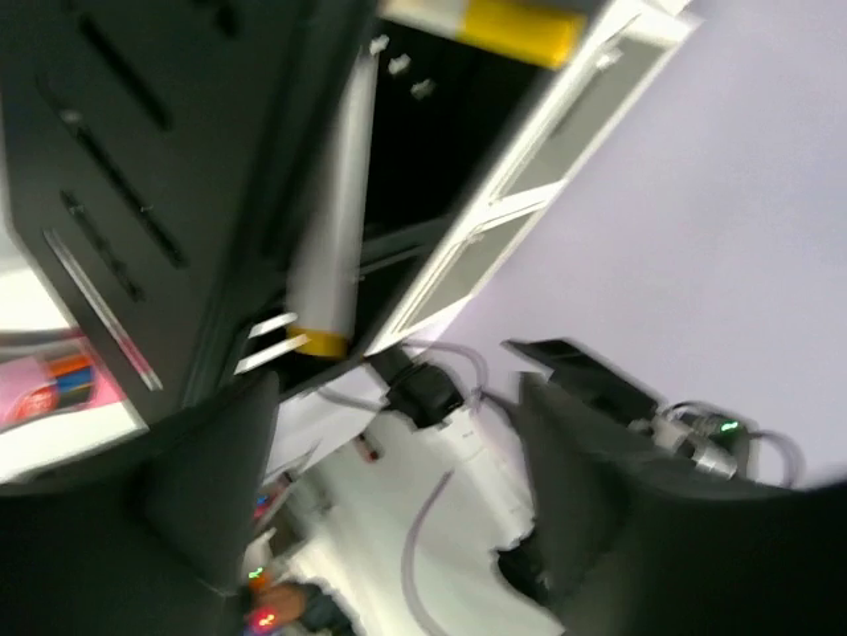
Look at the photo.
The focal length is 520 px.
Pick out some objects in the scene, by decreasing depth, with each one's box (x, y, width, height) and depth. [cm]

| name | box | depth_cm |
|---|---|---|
| pink plastic container | [0, 330, 123, 103] | 26.3 |
| black metal rack | [0, 0, 552, 423] | 12.3 |

